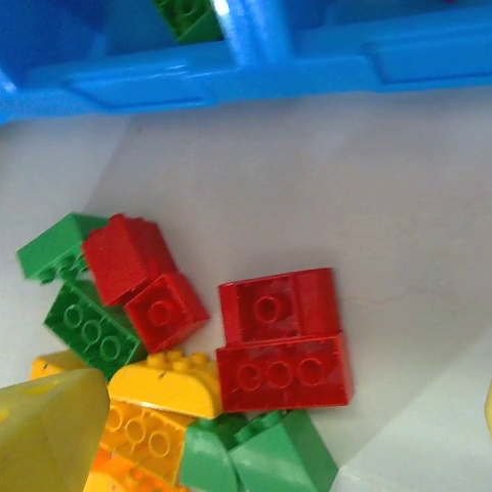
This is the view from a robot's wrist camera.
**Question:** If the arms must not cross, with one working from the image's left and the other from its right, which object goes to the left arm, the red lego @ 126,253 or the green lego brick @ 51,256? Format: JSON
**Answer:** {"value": "the green lego brick"}

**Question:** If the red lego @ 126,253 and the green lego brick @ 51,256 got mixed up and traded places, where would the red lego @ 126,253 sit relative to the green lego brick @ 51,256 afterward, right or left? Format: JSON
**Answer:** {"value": "left"}

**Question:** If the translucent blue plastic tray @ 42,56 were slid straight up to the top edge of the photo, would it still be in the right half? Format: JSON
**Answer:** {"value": "no"}

